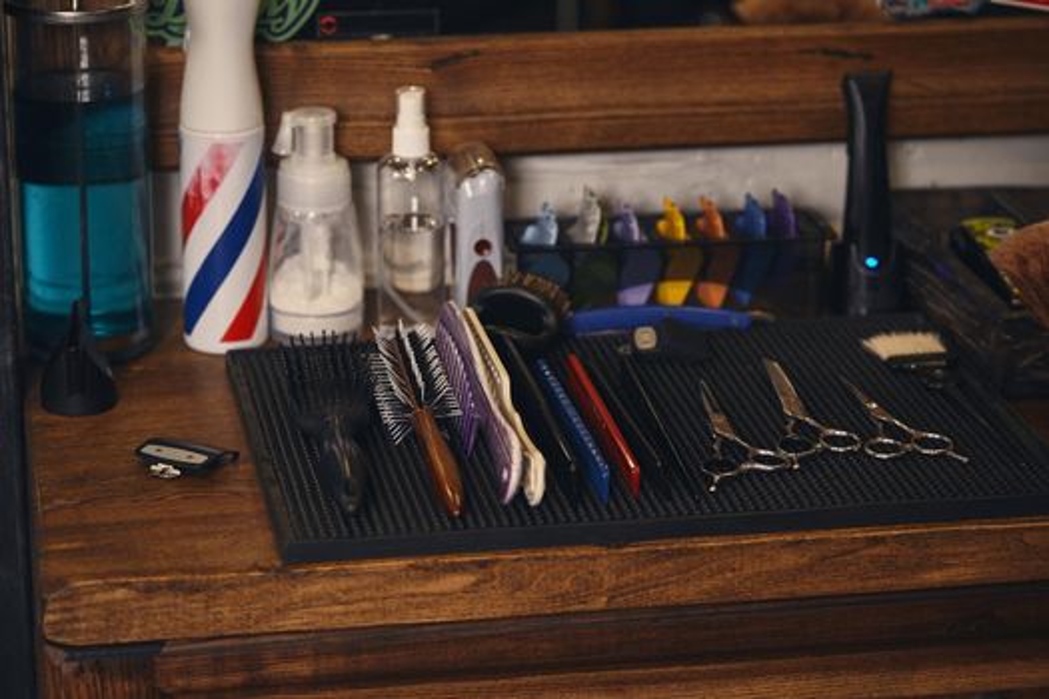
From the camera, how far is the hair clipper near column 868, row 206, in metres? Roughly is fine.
about 2.4 meters
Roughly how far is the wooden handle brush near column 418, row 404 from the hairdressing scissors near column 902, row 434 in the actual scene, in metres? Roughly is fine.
about 0.3 meters
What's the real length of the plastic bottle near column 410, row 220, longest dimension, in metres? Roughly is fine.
about 0.2 meters
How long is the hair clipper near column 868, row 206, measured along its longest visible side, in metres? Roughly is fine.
about 0.2 meters
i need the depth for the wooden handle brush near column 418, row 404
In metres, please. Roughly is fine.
about 2.1 meters
